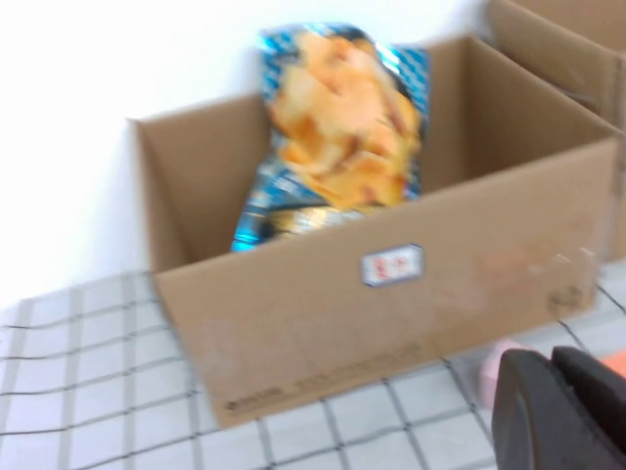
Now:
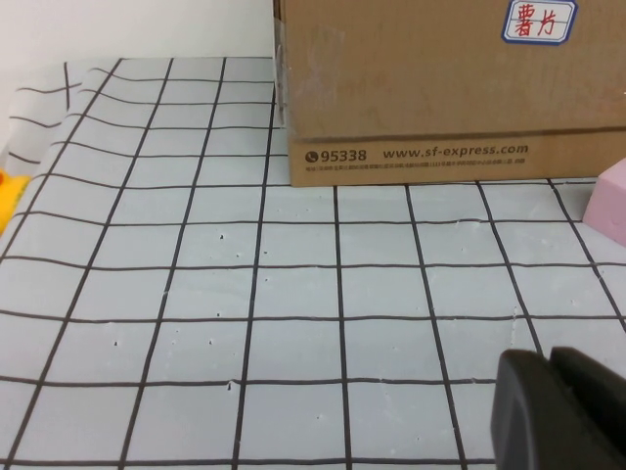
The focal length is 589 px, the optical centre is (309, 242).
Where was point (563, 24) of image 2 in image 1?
[416, 262]
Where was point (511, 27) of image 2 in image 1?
[370, 276]
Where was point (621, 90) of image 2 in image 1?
[480, 289]
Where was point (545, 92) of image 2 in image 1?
[417, 308]
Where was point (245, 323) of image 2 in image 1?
out of view
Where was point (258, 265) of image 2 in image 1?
out of view
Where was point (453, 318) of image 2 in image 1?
out of view
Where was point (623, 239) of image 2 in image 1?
hidden
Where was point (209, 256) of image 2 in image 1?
out of view
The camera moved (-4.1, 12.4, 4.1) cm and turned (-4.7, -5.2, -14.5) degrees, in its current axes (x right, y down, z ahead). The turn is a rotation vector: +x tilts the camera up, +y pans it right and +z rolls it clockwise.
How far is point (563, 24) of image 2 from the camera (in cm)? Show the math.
Match in image 1: (416, 262)
Lens distortion: small
Corrected for the turn = (416, 262) rotated by (4.7, 5.2, 14.5) degrees = (469, 248)
Parallax in y = 248 − 24 = 224 px
Pixels from centre = 248 − 242 = 6 px
Depth = (focal length × move down − pixels from centre × move ahead) ÷ parallax = (589 × 12.4 − 6 × 4.1) ÷ 224 = (7303.6 − 24.6) ÷ 224 = 7279 ÷ 224 = 32.5 cm
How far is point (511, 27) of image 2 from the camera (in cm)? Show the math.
Match in image 1: (370, 276)
Lens distortion: small
Corrected for the turn = (370, 276) rotated by (4.7, 5.2, 14.5) degrees = (419, 249)
Parallax in y = 249 − 27 = 222 px
Pixels from centre = 249 − 242 = 7 px
Depth = (focal length × move down − pixels from centre × move ahead) ÷ parallax = (589 × 12.4 − 7 × 4.1) ÷ 222 = (7303.6 − 28.7) ÷ 222 = 7274.9 ÷ 222 = 32.8 cm
